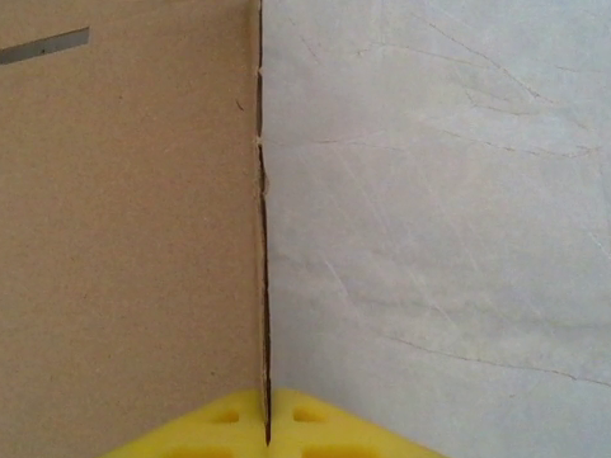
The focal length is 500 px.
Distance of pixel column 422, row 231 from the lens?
17.6 cm
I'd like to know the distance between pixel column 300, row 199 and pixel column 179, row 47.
6.6 cm
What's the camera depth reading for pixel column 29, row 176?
15.5 cm
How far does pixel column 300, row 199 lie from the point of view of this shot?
17.6 cm
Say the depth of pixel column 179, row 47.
16.5 cm
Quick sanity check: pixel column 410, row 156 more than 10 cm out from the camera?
yep
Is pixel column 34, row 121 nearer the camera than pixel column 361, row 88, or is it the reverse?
pixel column 34, row 121
